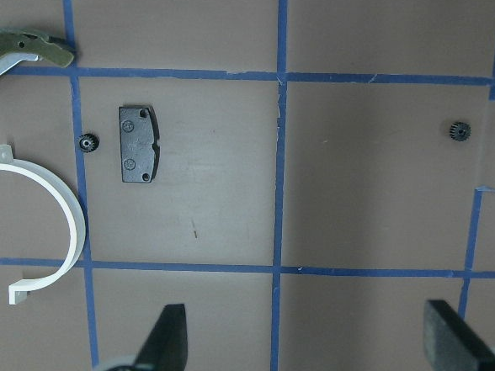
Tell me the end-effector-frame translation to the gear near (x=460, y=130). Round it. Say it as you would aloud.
right twenty centimetres; up seven centimetres; forward thirty centimetres

